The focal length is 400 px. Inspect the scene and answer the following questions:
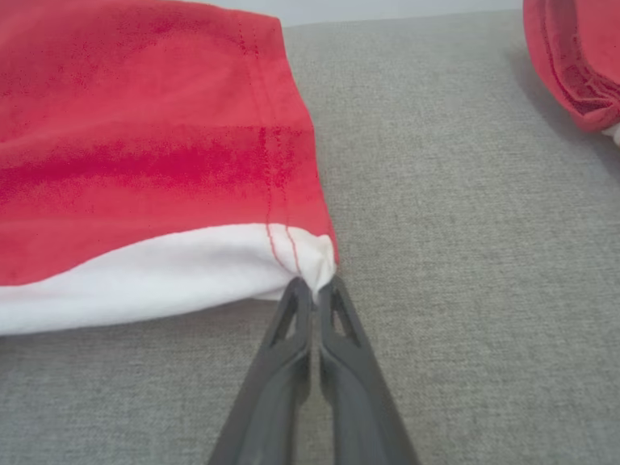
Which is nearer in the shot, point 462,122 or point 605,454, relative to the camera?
point 605,454

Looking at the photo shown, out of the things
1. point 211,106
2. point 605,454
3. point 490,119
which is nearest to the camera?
point 605,454

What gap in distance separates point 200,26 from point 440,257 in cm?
12.5

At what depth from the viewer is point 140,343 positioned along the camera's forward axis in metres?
0.126

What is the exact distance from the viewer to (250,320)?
0.128m

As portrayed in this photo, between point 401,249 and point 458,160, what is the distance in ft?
0.185

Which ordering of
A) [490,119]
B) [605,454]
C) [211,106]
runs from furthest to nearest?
[490,119] > [211,106] > [605,454]

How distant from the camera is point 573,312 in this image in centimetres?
12.3

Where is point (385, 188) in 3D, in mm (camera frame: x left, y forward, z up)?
(-31, 162, 18)

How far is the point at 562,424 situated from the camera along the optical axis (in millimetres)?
104

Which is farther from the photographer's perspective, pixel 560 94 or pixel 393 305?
pixel 560 94

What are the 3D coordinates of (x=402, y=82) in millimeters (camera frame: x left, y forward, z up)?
(-51, 221, 83)

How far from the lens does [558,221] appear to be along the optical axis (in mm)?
146

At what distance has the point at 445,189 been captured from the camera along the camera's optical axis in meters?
0.160

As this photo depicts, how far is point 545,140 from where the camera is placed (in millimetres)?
176

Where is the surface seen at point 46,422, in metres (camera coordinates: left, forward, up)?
(0.076, 0.114, -0.055)

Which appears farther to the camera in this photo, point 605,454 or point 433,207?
point 433,207

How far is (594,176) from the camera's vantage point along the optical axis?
16.0cm

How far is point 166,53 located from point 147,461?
5.42 inches

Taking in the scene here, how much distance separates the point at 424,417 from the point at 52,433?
10.5 centimetres

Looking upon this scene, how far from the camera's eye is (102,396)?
0.117 m

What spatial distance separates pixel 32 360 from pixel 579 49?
0.807 ft

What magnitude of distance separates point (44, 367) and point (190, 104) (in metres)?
0.097
